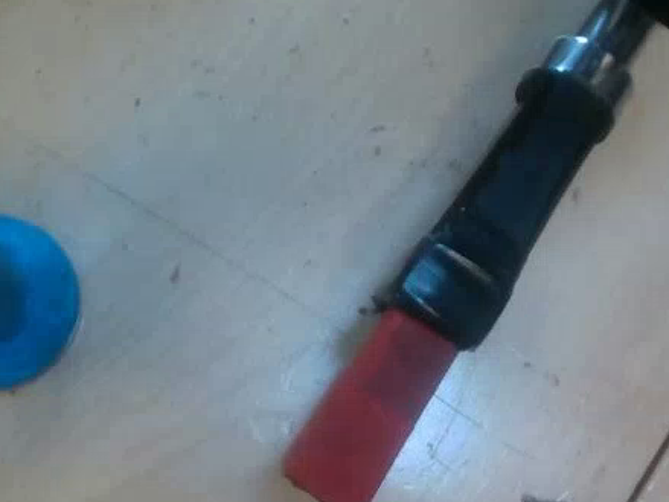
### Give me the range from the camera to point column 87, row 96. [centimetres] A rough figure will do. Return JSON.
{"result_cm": 29}

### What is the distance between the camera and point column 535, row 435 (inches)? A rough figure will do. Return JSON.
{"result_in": 11}

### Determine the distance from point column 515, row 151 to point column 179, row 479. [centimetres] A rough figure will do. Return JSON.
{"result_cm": 13}

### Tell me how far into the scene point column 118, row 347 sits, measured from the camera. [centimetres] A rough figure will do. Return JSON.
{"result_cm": 27}

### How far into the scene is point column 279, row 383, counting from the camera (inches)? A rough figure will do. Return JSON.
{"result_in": 11}

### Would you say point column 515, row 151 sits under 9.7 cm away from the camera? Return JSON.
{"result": false}

